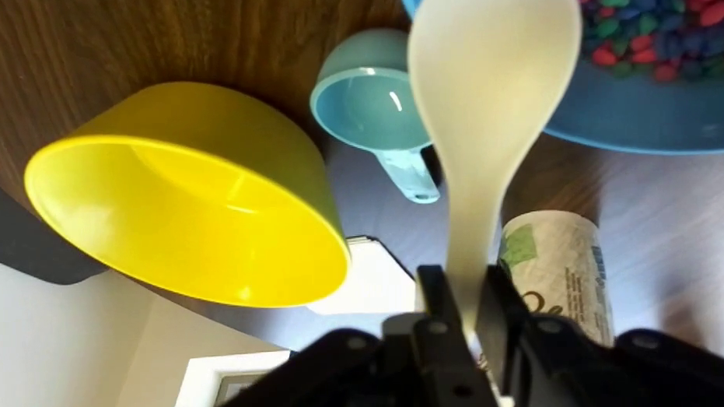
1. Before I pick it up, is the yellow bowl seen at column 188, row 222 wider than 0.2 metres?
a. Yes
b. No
b.
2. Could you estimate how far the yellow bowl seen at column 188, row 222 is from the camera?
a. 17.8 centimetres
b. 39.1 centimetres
b.
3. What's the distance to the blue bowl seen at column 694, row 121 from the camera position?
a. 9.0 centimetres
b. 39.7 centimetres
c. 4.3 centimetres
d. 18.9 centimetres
d.
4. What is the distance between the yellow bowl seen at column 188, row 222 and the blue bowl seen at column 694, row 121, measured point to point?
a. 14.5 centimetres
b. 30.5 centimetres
b.
